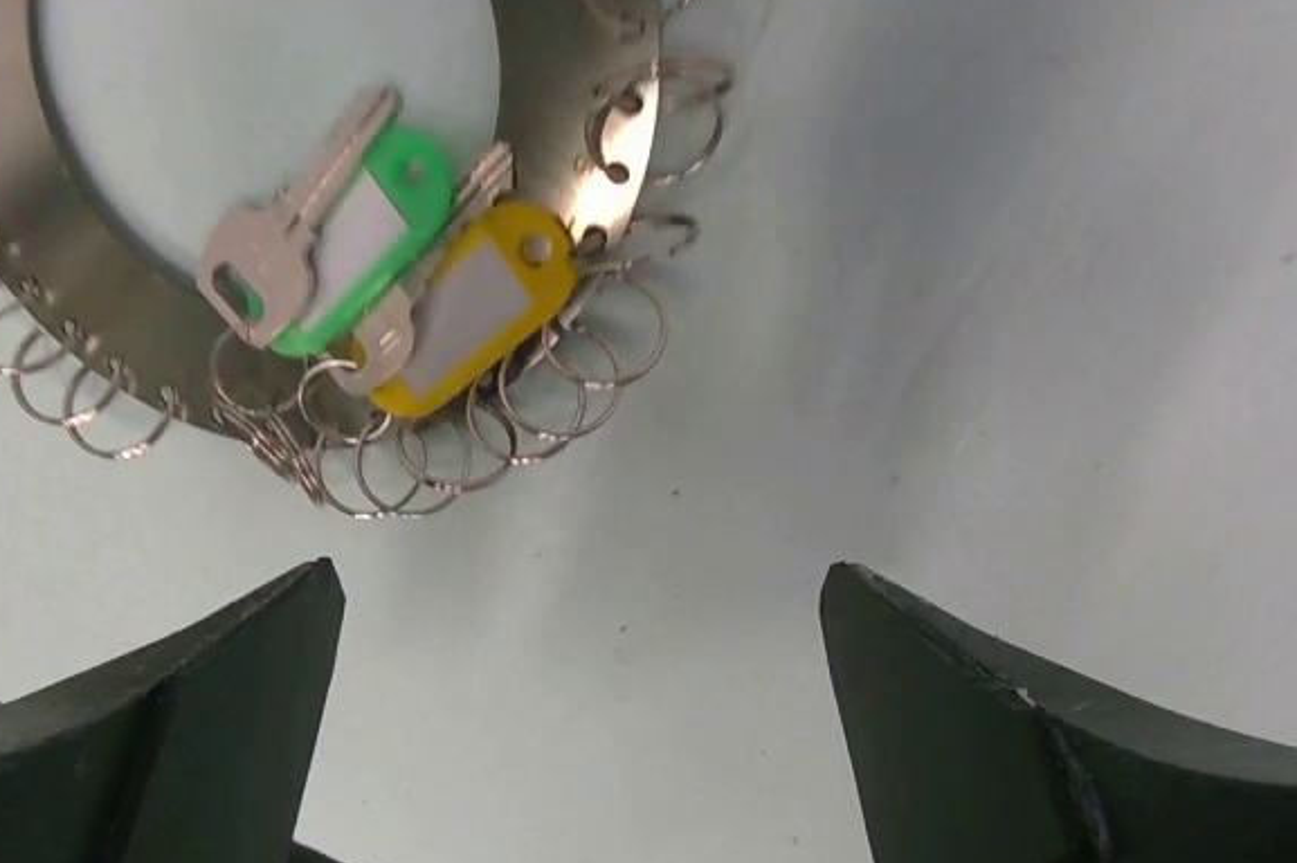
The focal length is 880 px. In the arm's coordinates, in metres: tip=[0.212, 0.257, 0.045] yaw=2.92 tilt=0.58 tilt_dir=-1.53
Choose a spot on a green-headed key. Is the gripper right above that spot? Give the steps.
Green-headed key: at (342, 241)
Spot straight below the gripper: (608, 515)
Offset right in the picture: about -0.048 m
Offset up in the picture: about 0.055 m
Picture right, in the arm's axes = (cos(yaw), sin(yaw)) = (cos(2.92), sin(2.92)) = (-0.976, 0.220)
Picture up, in the arm's axes = (-sin(yaw), cos(yaw)) = (-0.220, -0.976)
Move = offset right * picture right + offset up * picture up = -0.048 * (-0.976, 0.220) + 0.055 * (-0.220, -0.976) = (0.035, -0.064) m
Target = tip + move = (0.212, 0.257) + (0.035, -0.064) = (0.247, 0.193) m
Length of the move = sqrt(0.035^2 + (-0.064)^2) = 0.073 m
Lined up (within 0.02 m)? 0.073 >= 0.02, so no
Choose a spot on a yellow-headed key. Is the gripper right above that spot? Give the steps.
Yellow-headed key: at (475, 309)
Spot straight below the gripper: (608, 515)
Offset right in the picture: about -0.022 m
Offset up in the picture: about 0.043 m
Picture right, in the arm's axes = (cos(yaw), sin(yaw)) = (cos(2.92), sin(2.92)) = (-0.976, 0.220)
Picture up, in the arm's axes = (-sin(yaw), cos(yaw)) = (-0.220, -0.976)
Move = offset right * picture right + offset up * picture up = -0.022 * (-0.976, 0.220) + 0.043 * (-0.220, -0.976) = (0.012, -0.047) m
Target = tip + move = (0.212, 0.257) + (0.012, -0.047) = (0.224, 0.210) m
Length of the move = sqrt(0.012^2 + (-0.047)^2) = 0.049 m
Lined up (within 0.02 m)? 0.049 >= 0.02, so no
